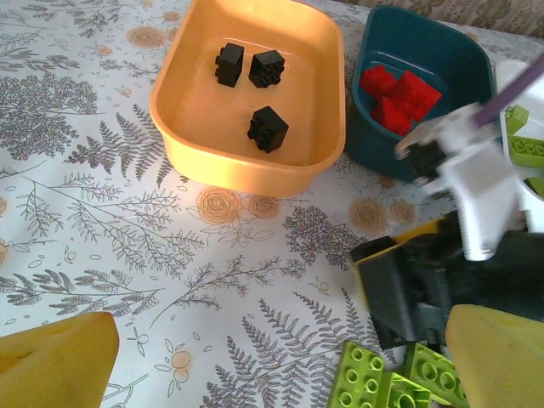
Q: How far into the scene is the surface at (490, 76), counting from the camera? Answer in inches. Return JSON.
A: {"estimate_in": 15.4}
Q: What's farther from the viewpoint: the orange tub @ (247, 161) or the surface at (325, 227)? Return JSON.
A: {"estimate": "surface at (325, 227)"}
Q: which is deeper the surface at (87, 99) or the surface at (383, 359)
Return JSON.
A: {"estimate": "surface at (87, 99)"}
